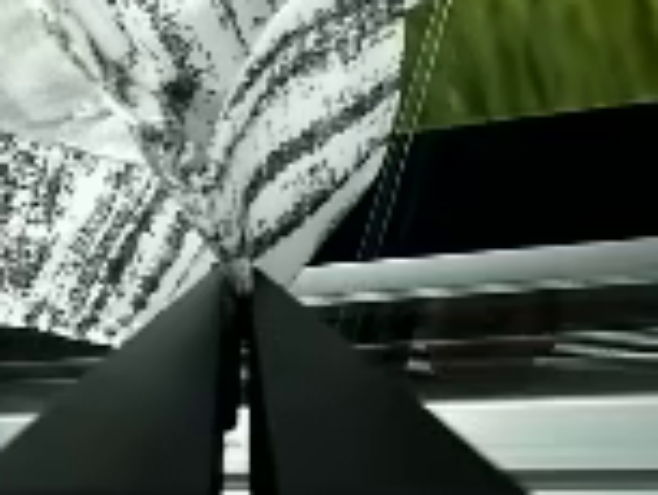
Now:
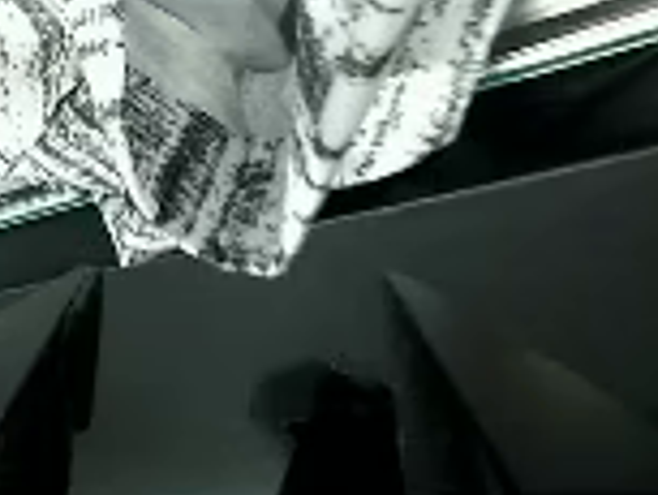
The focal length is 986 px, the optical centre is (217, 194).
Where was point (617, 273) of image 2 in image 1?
out of view
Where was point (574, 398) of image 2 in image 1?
on the gripper
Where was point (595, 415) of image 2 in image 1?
on the gripper
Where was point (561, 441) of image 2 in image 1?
on the gripper
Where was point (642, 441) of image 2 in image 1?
on the gripper
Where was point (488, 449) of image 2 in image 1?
on the gripper
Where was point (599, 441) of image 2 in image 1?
on the gripper
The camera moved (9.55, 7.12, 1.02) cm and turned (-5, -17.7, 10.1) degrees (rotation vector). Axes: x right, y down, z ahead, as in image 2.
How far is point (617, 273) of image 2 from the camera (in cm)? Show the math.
In image 1: out of view, so can't triangulate
Depth by eye ≈ 23.1 cm
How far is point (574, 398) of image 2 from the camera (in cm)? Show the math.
In image 1: it moves with the camera, so can't triangulate
Depth by eye ≈ 11.1 cm
